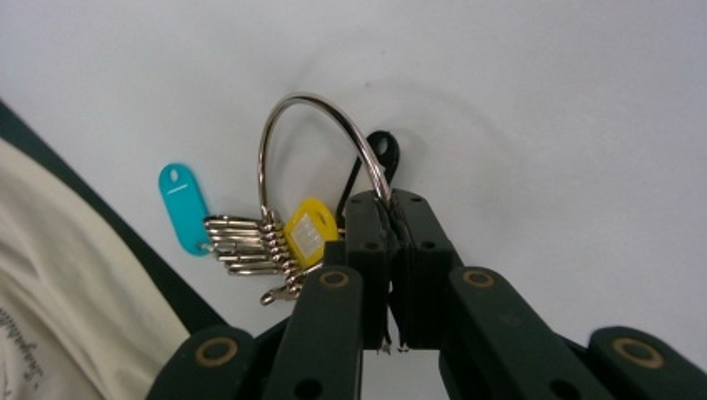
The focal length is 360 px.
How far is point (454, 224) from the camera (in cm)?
15.2
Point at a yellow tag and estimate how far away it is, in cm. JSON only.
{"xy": [310, 232], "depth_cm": 15.9}
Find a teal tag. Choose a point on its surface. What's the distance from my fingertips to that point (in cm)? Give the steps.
Where the fingertips would meet: pixel (381, 220), depth ≈ 11.2 cm
Teal tag: pixel (184, 205), depth ≈ 18.3 cm
Forward = object depth − fingertip depth = 18.3 − 11.2 = 7.1 cm
Right of the fingertips ≈ -9.4 cm
Down from the fingertips ≈ -0.3 cm
Distance = √(forward² + right² + down²) = √(7.1² + (-9.4)² + (-0.3)²) = 11.8 cm
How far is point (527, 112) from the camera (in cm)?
13.4
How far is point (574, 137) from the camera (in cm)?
13.2
